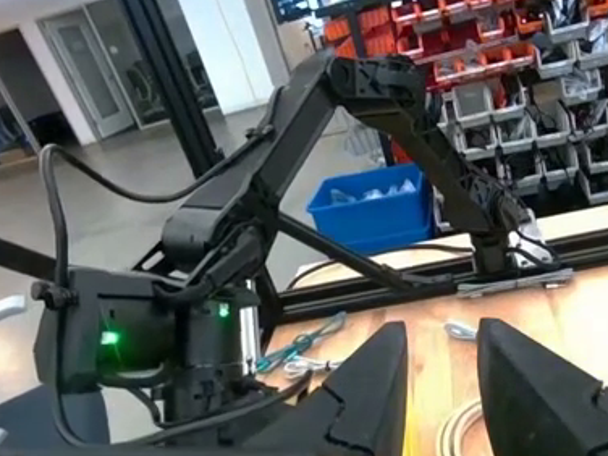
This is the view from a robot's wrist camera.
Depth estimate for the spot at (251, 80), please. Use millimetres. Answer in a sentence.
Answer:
The camera sees the spot at (251, 80) at a depth of 5882 millimetres.
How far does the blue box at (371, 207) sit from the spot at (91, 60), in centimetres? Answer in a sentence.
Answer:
Measured in 3D, the distance from the spot at (91, 60) to the blue box at (371, 207) is 498.5 centimetres.
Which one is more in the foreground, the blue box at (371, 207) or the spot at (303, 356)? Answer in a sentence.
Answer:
Between the blue box at (371, 207) and the spot at (303, 356), the one more in the foreground is the spot at (303, 356).
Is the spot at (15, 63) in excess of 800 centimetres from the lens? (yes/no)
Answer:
no
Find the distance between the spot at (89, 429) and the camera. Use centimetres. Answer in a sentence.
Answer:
From the viewpoint of this photo, the spot at (89, 429) is 131.2 centimetres away.
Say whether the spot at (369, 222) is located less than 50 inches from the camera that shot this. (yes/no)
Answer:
no
